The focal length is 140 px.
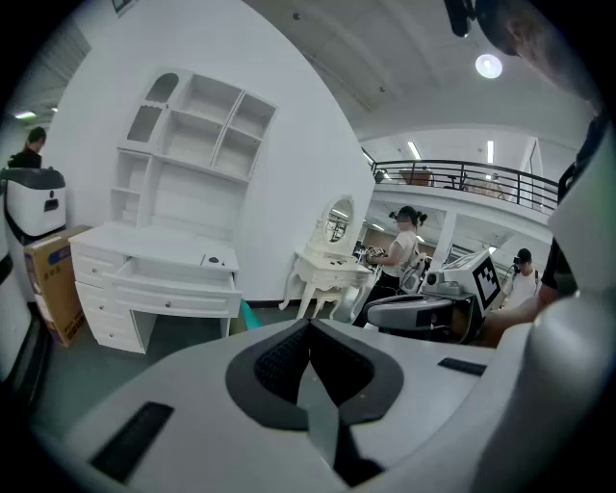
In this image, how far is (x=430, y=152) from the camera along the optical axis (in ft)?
9.351

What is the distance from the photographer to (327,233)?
1804 millimetres

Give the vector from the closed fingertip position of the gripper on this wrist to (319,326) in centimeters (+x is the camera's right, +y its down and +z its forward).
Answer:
(0.1, 0.3, -1.4)

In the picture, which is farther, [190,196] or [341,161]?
[341,161]

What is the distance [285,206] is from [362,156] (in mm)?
1341

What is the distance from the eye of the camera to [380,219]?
4478 mm

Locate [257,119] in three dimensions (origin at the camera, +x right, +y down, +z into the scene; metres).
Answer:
(-0.424, -1.098, 0.978)

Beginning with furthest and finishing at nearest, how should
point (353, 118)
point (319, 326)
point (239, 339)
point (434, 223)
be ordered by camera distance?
point (434, 223) > point (353, 118) > point (319, 326) > point (239, 339)

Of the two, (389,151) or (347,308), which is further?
(389,151)

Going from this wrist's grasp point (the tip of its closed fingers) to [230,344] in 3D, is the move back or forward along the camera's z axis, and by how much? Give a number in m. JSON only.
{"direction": "back", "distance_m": 0.049}

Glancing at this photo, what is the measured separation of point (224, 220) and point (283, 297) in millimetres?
1131

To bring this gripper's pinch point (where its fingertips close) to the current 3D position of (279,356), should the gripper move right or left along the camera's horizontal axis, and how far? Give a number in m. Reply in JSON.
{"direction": "left", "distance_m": 0.022}

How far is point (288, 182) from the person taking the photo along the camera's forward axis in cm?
135.4

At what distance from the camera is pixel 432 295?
0.164m

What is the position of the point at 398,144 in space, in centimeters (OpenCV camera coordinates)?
(276.0, -308.5, 340.9)

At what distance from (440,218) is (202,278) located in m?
5.081

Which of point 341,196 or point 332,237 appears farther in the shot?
point 332,237

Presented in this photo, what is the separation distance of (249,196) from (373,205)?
14.167ft

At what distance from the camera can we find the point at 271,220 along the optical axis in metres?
1.387

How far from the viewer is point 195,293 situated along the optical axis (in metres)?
0.484

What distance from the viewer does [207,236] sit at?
1098 mm

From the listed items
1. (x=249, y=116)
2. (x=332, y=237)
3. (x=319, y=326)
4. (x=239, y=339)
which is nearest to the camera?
(x=239, y=339)

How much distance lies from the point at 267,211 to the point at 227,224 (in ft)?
1.250

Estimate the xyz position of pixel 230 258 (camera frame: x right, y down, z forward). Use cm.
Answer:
(-47.4, 6.9, 84.3)

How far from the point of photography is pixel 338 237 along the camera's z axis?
1.974 m

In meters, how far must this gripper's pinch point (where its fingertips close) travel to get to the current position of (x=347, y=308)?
2.342

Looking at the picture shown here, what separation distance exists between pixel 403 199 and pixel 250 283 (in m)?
4.068
